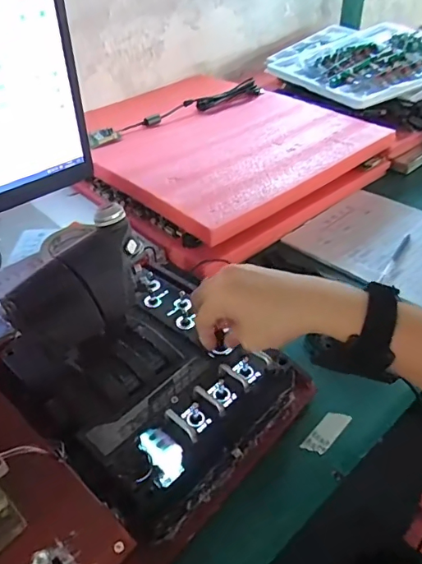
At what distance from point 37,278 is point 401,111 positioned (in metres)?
0.742

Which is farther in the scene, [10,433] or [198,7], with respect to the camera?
[198,7]

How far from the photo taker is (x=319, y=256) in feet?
2.183

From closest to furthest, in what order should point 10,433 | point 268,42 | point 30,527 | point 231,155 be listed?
point 30,527
point 10,433
point 231,155
point 268,42

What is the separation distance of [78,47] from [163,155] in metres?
0.300

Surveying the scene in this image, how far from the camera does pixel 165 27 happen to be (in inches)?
36.62

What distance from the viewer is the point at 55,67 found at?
0.577 m

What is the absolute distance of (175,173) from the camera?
0.690 metres

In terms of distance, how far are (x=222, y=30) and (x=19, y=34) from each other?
2.000ft

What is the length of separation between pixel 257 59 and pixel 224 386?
0.941m

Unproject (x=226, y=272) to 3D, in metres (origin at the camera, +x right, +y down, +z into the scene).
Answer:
(0.013, -0.008, 0.399)

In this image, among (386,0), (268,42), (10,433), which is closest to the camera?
(10,433)

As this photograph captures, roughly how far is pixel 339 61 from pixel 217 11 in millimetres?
290

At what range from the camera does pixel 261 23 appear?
1.074 m

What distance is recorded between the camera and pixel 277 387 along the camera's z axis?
43.8 centimetres

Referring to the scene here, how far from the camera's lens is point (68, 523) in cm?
32.5

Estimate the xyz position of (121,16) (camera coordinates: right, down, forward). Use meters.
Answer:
(-0.167, -0.495, 0.854)

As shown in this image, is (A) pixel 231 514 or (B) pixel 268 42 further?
(B) pixel 268 42

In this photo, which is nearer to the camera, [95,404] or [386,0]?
[95,404]

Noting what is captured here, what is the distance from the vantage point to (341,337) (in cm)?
37.4

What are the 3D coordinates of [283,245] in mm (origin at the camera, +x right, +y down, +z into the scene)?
(104, -53, 686)

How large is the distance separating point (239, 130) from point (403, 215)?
30.4 centimetres

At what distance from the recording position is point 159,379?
43.1 centimetres
